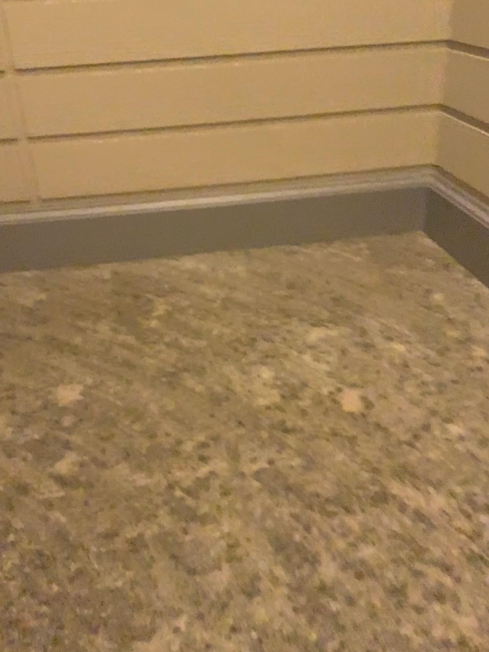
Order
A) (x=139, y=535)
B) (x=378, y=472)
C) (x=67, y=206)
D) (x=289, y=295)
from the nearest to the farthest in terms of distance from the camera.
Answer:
1. (x=139, y=535)
2. (x=378, y=472)
3. (x=289, y=295)
4. (x=67, y=206)

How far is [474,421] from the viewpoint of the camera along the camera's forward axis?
2078 millimetres

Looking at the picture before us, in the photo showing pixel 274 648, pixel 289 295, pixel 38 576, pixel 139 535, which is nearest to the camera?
pixel 274 648

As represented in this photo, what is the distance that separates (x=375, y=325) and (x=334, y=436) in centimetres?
73

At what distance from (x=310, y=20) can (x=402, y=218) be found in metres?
1.11

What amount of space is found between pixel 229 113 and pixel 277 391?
156 centimetres

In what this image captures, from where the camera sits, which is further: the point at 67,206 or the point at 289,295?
the point at 67,206

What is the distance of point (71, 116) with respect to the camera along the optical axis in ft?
9.84

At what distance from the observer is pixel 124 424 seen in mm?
2111

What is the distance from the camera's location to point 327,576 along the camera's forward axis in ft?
5.17

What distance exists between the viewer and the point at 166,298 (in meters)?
2.89

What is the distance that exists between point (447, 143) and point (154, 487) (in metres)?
2.26

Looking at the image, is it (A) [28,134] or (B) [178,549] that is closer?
(B) [178,549]

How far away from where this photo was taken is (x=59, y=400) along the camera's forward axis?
2239 mm

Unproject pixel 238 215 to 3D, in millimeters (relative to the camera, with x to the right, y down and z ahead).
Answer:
(-32, -578, 3332)

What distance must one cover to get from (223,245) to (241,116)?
652 millimetres

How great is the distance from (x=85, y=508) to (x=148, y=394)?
1.79ft

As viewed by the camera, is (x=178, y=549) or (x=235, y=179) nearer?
(x=178, y=549)

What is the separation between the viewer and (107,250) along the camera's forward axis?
3.28m

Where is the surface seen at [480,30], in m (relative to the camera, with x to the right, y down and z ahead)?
(1.00, -1.25, 2.71)

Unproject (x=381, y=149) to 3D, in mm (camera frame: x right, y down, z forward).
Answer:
(716, -921, 3336)

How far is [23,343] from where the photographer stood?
259 cm

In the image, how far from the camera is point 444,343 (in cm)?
248
